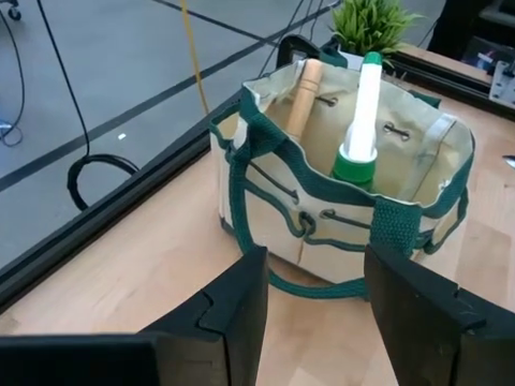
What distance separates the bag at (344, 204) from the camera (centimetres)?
~19.9 cm.
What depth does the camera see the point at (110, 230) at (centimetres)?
~33.2 cm.
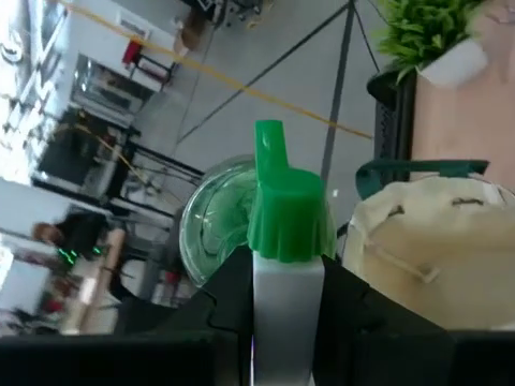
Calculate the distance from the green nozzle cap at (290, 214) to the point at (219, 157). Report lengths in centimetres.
~353.7 cm.
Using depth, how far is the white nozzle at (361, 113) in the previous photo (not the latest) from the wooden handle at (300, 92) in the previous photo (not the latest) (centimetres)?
~9.6 cm.
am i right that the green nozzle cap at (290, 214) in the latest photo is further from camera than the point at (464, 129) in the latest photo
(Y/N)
N.
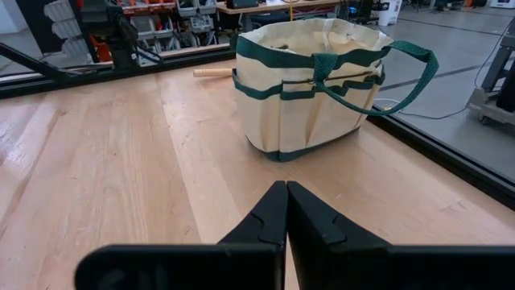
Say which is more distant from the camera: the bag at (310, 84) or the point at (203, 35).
The point at (203, 35).
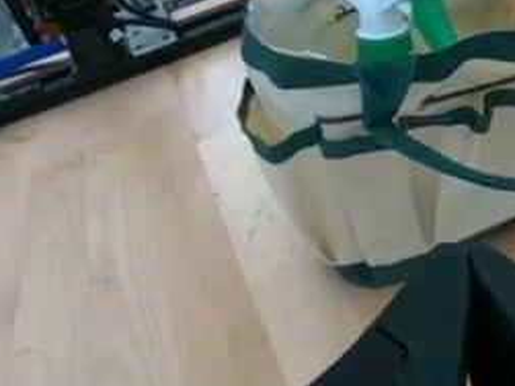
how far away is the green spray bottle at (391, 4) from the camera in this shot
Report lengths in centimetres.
~31.8 cm.
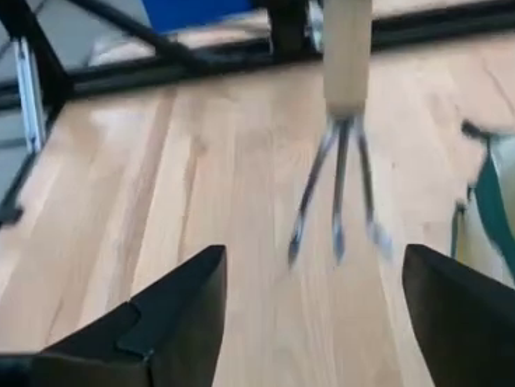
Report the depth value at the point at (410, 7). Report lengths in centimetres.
~69.1 cm.
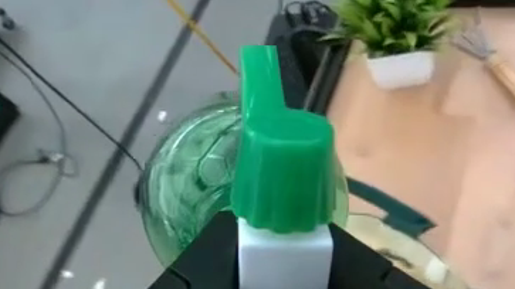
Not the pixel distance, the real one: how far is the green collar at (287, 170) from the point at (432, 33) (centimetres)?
~43.0 cm.
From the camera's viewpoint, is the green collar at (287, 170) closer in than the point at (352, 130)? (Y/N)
Y.
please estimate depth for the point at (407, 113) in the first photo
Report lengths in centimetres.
~28.3 cm.
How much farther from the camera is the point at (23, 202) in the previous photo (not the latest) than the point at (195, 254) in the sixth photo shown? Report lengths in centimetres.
48.1 cm.
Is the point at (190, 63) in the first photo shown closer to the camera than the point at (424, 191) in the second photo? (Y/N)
N.
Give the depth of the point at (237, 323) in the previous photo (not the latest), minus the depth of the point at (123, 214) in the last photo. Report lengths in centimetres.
-128.6 cm.
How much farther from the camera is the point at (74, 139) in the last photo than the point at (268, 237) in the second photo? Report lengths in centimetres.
193.1 cm.
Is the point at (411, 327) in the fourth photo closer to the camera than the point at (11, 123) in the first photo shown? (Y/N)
Y.
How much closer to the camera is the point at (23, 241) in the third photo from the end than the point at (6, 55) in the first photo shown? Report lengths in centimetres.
164.3 cm.
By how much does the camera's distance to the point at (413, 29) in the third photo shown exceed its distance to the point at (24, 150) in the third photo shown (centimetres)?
~390.2 cm.
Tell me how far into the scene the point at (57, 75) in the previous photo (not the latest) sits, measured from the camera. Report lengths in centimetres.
~67.3 cm.
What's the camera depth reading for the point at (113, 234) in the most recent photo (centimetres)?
~165.2 cm.
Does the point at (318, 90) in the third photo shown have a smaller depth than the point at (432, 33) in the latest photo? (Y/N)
Y.
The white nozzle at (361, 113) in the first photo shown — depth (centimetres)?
~22.2 cm.
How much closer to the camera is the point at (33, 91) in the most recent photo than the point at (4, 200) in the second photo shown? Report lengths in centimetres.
58.5 cm.
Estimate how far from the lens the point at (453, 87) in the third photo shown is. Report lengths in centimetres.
~251.5 cm.
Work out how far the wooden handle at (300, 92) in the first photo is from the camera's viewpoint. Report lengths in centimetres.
~30.6 cm.
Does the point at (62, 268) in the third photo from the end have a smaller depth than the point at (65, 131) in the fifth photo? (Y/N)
Y.
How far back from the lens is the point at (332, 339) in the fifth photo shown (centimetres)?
~36.9 cm.
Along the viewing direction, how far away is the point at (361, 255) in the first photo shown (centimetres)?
~23.1 cm.
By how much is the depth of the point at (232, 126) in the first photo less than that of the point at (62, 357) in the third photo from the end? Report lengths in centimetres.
13.9 cm.
